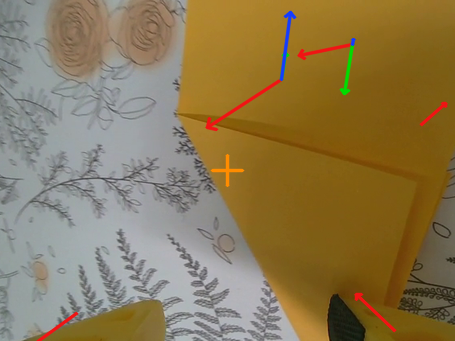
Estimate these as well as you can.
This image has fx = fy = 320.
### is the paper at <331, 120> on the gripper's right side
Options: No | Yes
Yes

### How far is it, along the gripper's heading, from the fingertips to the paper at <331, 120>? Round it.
1 in

